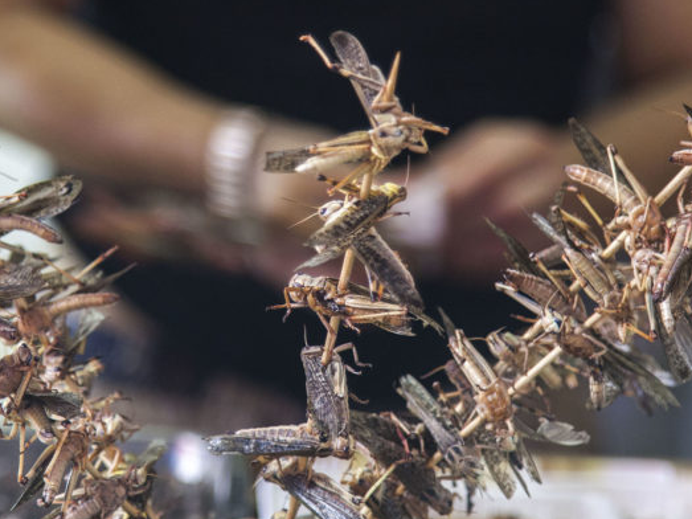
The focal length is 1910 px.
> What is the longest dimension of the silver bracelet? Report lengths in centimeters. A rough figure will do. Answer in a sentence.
That's around 6cm.
